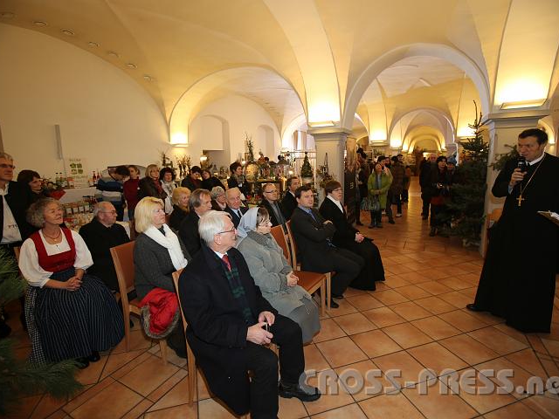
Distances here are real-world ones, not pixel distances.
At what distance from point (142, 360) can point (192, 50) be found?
6.98 meters

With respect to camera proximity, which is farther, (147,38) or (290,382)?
(147,38)

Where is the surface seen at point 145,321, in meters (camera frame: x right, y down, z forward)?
(-1.09, 0.91, 2.43)

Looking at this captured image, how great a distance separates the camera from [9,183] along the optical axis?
320 cm

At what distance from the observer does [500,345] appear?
9.24 feet

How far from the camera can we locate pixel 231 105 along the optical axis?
12842 mm

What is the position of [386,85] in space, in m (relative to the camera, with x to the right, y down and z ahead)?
(3.89, -4.52, 10.93)

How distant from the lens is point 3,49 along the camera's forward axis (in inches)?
236

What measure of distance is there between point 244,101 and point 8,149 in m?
9.15

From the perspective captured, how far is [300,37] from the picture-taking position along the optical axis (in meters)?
5.92

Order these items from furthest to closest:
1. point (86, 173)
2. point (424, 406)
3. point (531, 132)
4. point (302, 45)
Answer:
point (86, 173) > point (302, 45) > point (531, 132) > point (424, 406)

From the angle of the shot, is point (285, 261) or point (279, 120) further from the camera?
point (279, 120)

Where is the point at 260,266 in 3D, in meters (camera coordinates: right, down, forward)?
(-0.15, 0.46, 2.43)

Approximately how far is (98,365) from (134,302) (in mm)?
627

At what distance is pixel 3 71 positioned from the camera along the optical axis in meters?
6.00

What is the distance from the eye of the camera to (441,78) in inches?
401

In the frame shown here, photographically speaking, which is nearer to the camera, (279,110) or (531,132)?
(531,132)

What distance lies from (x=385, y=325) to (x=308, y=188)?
5.67 ft

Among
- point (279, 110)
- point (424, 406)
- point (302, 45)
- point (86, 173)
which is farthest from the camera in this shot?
point (279, 110)

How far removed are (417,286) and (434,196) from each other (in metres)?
3.48

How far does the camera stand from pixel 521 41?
4.44 m

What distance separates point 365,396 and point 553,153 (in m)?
19.0

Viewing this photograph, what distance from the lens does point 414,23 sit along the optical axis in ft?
17.8
